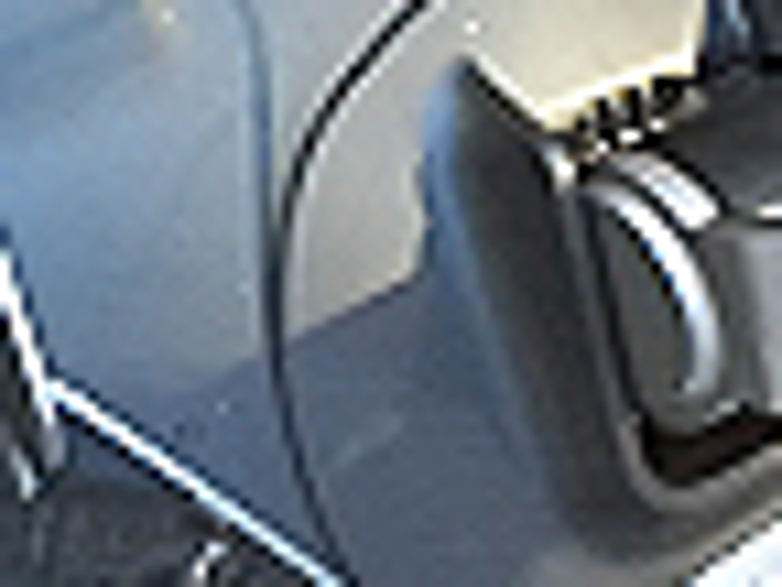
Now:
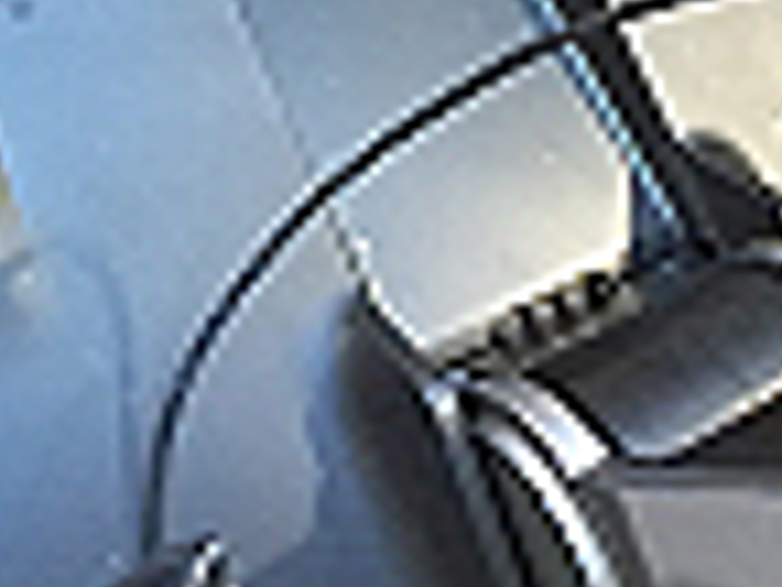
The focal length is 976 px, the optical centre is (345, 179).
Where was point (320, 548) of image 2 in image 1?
[423, 287]
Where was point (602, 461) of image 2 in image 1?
[717, 219]
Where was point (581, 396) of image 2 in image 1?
[696, 163]
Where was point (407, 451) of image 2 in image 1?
[509, 212]
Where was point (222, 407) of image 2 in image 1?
[345, 154]
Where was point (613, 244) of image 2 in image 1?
[688, 49]
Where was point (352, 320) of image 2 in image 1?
[463, 88]
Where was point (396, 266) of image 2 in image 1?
[499, 48]
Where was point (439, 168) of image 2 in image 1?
out of view
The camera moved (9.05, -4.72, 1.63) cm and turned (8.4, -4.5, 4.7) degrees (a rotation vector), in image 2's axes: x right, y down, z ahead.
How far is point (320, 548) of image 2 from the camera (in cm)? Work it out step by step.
Match in image 1: (423, 287)
Lens distortion: small
Corrected for the turn = (423, 287) rotated by (-8.4, 4.5, -4.7) degrees = (519, 427)
Parallax in x = 519 - 320 = 199 px
Pixels from centre = 519 - 345 = 174 px
Depth = (focal length * move right - pixels from centre * move ahead) / parallax = (976 * 9.05 - 174 * 1.63) / 199 = (8832.8 - 283.62) / 199 = 8549.18 / 199 = 43.0 cm
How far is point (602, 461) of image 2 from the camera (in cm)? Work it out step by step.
Match in image 1: (717, 219)
Lens distortion: small
Corrected for the turn = (717, 219) rotated by (-8.4, 4.5, -4.7) degrees = (822, 332)
Parallax in x = 822 - 602 = 220 px
Pixels from centre = 822 - 345 = 477 px
Depth = (focal length * move right - pixels from centre * move ahead) / parallax = (976 * 9.05 - 477 * 1.63) / 220 = (8832.8 - 777.51) / 220 = 8055.29 / 220 = 36.6 cm
